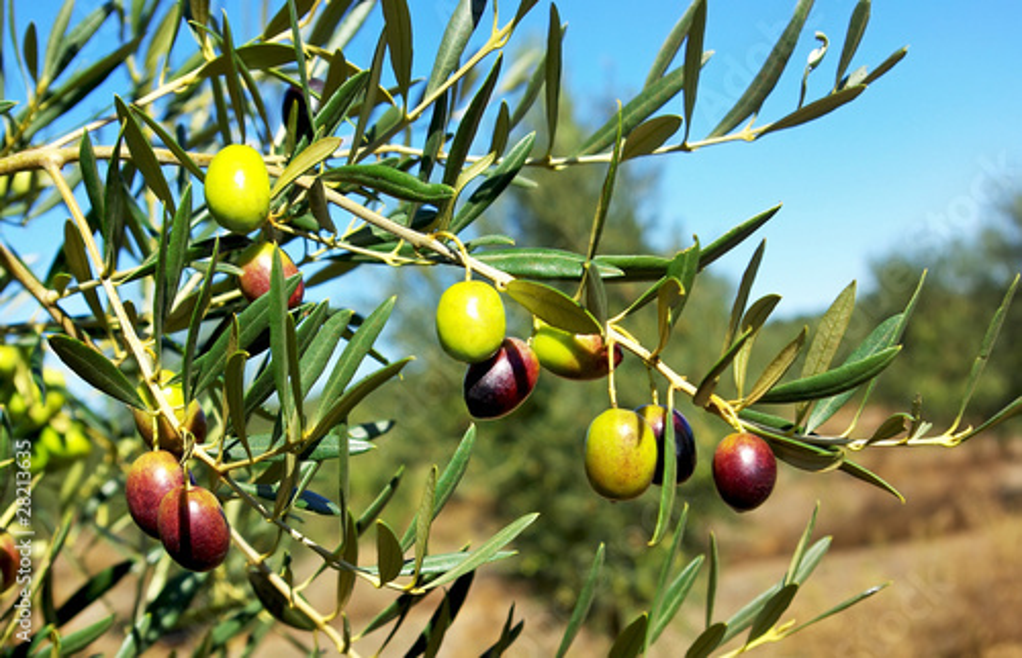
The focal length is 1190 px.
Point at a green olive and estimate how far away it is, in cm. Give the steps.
Position in the image: (620, 454)
Edges: (618, 409), (622, 499)
Size in pixels = √((622 - 618)² + (499 - 409)²) = 90 px
Real size ≈ 2.2 cm
Distance from the camera = focal length × real size / size in pixels = 1190 × 2.2 / 90 = 29.1 cm
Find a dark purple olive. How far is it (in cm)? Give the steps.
Position in the image: (501, 381)
Edges: (471, 413), (530, 348)
Size in pixels = √((530 - 471)² + (413 - 348)²) = 88 px
Real size ≈ 2.3 cm
Distance from the camera = focal length × real size / size in pixels = 1190 × 2.3 / 88 = 31.1 cm
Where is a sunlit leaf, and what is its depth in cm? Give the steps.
Position in the image: (832, 379)
Edges: (761, 401), (900, 350)
Size in pixels = √((900 - 761)² + (401 - 350)²) = 148 px
Real size ≈ 3.6 cm
Distance from the camera = focal length × real size / size in pixels = 1190 × 3.6 / 148 = 28.9 cm
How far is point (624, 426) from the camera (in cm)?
29.7
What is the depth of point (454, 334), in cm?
29.1
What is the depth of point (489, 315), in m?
0.292
